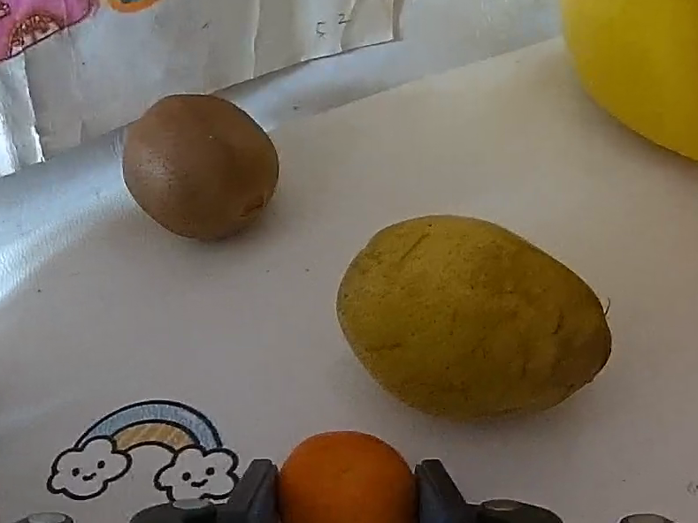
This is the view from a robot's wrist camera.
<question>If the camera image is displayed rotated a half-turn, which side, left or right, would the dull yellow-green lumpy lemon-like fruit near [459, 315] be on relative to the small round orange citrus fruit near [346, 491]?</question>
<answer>Left</answer>
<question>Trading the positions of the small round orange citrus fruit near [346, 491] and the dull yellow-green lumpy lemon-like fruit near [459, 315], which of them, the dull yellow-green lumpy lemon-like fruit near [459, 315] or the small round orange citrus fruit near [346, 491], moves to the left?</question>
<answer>The dull yellow-green lumpy lemon-like fruit</answer>
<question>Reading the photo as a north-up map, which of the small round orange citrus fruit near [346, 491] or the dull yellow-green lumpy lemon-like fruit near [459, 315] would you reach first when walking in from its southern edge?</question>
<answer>The small round orange citrus fruit</answer>
